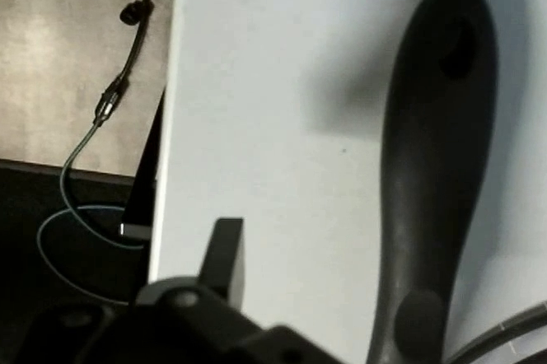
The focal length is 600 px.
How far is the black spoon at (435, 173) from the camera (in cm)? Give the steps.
Actual size ≈ 2.8 cm
Endpoints: (381, 166), (483, 180)
Apparent size = √((483 − 381)² + (180 − 166)²) = 103 px
Distance from the camera = focal length × actual size ÷ apparent size = 600 × 2.8 ÷ 103 = 16.3 cm
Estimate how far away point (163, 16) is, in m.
1.01
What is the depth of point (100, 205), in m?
1.20
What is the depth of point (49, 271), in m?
1.27
